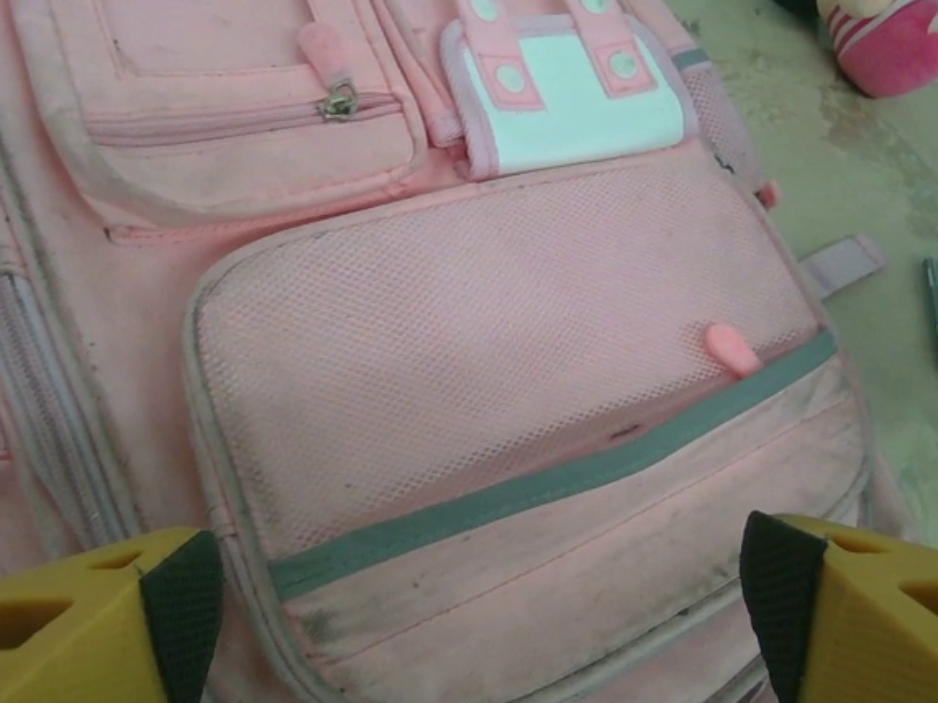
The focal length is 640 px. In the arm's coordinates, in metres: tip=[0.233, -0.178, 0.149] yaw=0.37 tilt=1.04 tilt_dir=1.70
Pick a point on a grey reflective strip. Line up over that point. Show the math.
Grey reflective strip: pixel (345, 556)
Going straight down, the gripper lands at: (363, 603)
Error right in the picture: about -0.006 m
Error up in the picture: about 0.010 m
Picture right, in the arm's axes = (cos(yaw), sin(yaw)) = (cos(0.37), sin(0.37)) = (0.932, 0.362)
Picture up, in the arm's axes = (-sin(yaw), cos(yaw)) = (-0.362, 0.932)
Move = error right * picture right + error up * picture up = -0.006 * (0.932, 0.362) + 0.010 * (-0.362, 0.932) = (-0.009, 0.007) m
Target = tip + move = (0.233, -0.178) + (-0.009, 0.007) = (0.224, -0.171) m
Length of the move = sqrt((-0.009)^2 + 0.007^2) = 0.011 m
Lined up before moving (within 0.02 m)? 0.011 < 0.02, so yes
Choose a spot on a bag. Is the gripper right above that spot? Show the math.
Bag: pixel (469, 343)
Going straight down, the gripper lands at: (363, 603)
Error right in the picture: about 0.025 m
Error up in the picture: about 0.072 m
Picture right, in the arm's axes = (cos(yaw), sin(yaw)) = (cos(0.37), sin(0.37)) = (0.932, 0.362)
Picture up, in the arm's axes = (-sin(yaw), cos(yaw)) = (-0.362, 0.932)
Move = error right * picture right + error up * picture up = 0.025 * (0.932, 0.362) + 0.072 * (-0.362, 0.932) = (-0.003, 0.076) m
Target = tip + move = (0.233, -0.178) + (-0.003, 0.076) = (0.230, -0.102) m
Length of the move = sqrt((-0.003)^2 + 0.076^2) = 0.076 m
Lined up (within 0.02 m)? 0.076 >= 0.02, so no
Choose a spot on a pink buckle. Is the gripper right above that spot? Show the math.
Pink buckle: pixel (612, 45)
Going straight down, the gripper lands at: (363, 603)
Error right in the picture: about 0.087 m
Error up in the picture: about 0.230 m
Picture right, in the arm's axes = (cos(yaw), sin(yaw)) = (cos(0.37), sin(0.37)) = (0.932, 0.362)
Picture up, in the arm's axes = (-sin(yaw), cos(yaw)) = (-0.362, 0.932)
Move = error right * picture right + error up * picture up = 0.087 * (0.932, 0.362) + 0.230 * (-0.362, 0.932) = (-0.002, 0.246) m
Target = tip + move = (0.233, -0.178) + (-0.002, 0.246) = (0.231, 0.068) m
Length of the move = sqrt((-0.002)^2 + 0.246^2) = 0.246 m
Lined up (within 0.02 m)? 0.246 >= 0.02, so no
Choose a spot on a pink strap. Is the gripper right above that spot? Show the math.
Pink strap: pixel (856, 258)
Going straight down, the gripper lands at: (363, 603)
Error right in the picture: about 0.312 m
Error up in the picture: about 0.223 m
Picture right, in the arm's axes = (cos(yaw), sin(yaw)) = (cos(0.37), sin(0.37)) = (0.932, 0.362)
Picture up, in the arm's axes = (-sin(yaw), cos(yaw)) = (-0.362, 0.932)
Move = error right * picture right + error up * picture up = 0.312 * (0.932, 0.362) + 0.223 * (-0.362, 0.932) = (0.210, 0.321) m
Target = tip + move = (0.233, -0.178) + (0.210, 0.321) = (0.443, 0.143) m
Length of the move = sqrt(0.210^2 + 0.321^2) = 0.384 m
Lined up (within 0.02 m)? 0.384 >= 0.02, so no
